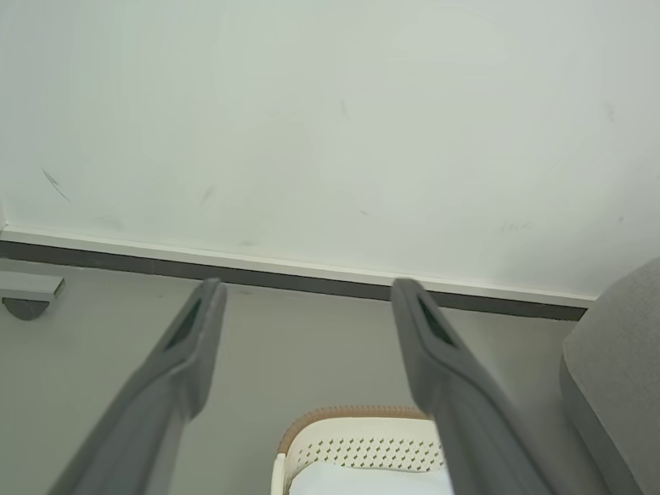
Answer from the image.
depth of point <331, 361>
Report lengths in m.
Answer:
0.726 m.
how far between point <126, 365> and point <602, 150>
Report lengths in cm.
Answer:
86.6 cm.
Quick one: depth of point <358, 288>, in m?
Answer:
0.864 m.
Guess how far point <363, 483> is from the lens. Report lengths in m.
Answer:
0.511 m.
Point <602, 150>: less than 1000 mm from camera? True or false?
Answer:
True.
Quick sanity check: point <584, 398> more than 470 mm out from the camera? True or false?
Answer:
True.
